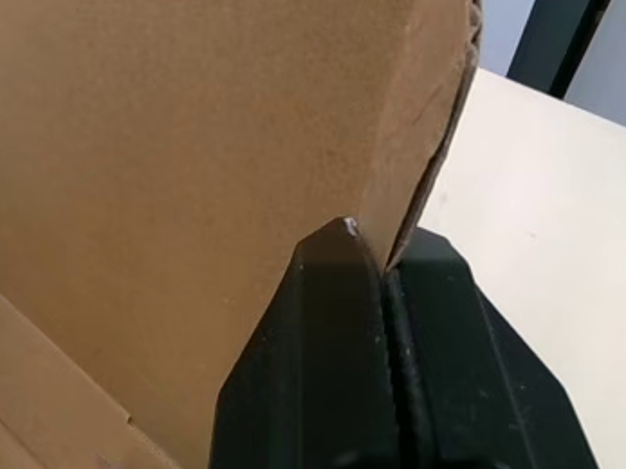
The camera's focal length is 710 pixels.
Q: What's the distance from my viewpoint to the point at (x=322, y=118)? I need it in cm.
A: 11.5 centimeters
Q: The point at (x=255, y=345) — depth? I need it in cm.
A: 7.2 centimeters
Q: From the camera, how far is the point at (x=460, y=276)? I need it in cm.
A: 7.6 centimeters
